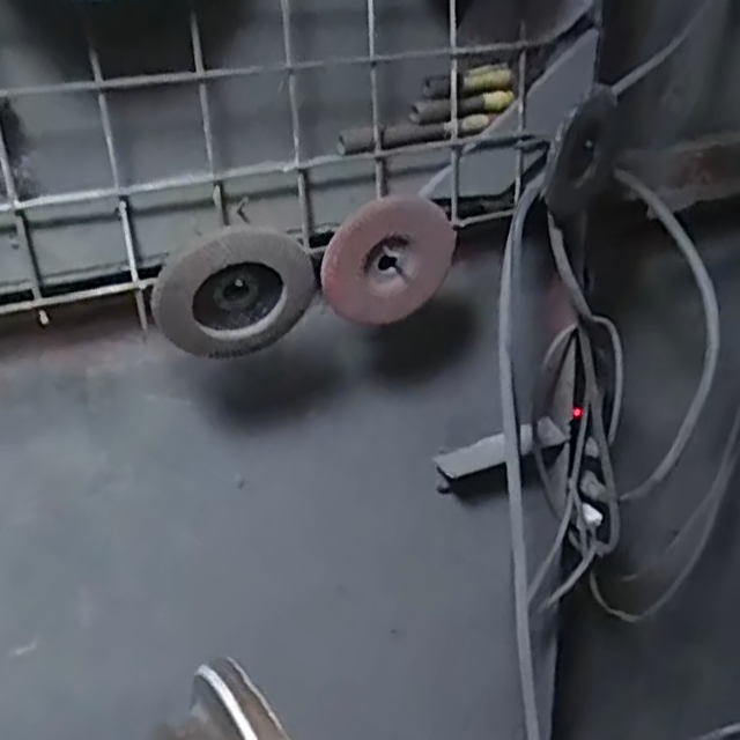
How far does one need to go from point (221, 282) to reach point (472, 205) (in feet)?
0.632

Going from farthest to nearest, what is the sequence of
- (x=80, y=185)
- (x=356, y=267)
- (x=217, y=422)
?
(x=217, y=422) > (x=356, y=267) > (x=80, y=185)

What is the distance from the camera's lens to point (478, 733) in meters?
0.804

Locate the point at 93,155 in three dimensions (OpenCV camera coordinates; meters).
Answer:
(-0.153, -0.118, 0.433)

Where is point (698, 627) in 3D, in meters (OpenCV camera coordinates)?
(0.455, 0.356, 1.086)

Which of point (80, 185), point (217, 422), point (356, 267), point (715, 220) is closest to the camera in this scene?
point (80, 185)

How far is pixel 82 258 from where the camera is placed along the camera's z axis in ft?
1.487

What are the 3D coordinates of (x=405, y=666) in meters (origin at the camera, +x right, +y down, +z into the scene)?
(0.034, 0.287, 0.761)

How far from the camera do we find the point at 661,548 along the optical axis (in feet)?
3.250

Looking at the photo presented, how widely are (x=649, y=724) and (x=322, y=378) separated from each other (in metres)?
0.826

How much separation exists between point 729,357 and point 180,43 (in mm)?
722

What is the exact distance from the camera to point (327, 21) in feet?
1.496

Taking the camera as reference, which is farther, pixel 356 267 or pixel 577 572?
pixel 577 572

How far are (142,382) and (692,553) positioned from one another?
0.766 m

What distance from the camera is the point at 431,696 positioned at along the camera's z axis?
2.554 feet

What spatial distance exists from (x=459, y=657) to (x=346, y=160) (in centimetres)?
50.5

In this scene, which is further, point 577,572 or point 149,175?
point 577,572

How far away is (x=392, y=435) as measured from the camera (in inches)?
25.70

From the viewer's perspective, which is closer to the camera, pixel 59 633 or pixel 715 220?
pixel 59 633

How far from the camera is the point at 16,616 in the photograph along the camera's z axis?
0.562 metres

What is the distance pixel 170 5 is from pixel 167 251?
0.135 meters

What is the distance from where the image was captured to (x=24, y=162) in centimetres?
42.8

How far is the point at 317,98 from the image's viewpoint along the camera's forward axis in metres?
0.468
